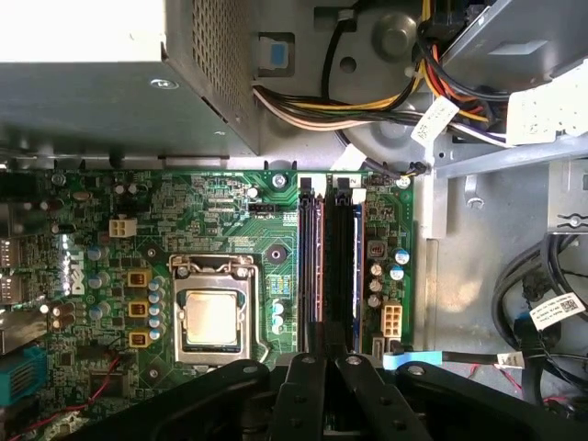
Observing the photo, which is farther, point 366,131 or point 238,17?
point 366,131

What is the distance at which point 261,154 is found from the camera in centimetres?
22.1

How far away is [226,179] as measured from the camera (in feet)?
0.700

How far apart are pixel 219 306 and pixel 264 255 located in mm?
40

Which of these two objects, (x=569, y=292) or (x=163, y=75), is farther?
(x=569, y=292)

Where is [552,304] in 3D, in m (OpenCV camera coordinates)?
(0.138, 0.043, 0.192)

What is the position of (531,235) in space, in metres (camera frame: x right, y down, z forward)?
(0.151, 0.007, 0.229)

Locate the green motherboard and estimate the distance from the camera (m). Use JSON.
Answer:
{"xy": [231, 221], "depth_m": 0.215}

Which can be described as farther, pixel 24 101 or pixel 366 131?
pixel 366 131

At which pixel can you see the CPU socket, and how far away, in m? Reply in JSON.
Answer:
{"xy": [213, 316], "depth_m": 0.213}

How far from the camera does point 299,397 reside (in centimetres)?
9.1

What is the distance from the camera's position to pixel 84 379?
223 mm

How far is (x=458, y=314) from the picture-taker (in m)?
0.233

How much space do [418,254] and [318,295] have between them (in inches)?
2.76

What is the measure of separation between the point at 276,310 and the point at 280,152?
0.309 feet

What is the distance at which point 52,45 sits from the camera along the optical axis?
0.071 metres

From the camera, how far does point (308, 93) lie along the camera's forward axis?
0.713 feet

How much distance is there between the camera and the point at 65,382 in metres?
0.224

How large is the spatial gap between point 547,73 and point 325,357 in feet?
0.581
